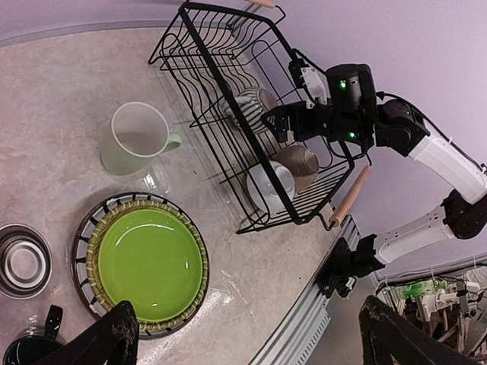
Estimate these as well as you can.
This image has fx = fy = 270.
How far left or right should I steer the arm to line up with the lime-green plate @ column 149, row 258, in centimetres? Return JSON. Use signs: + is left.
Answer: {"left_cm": 13}
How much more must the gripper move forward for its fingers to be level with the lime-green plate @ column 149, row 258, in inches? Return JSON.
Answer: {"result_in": 8}
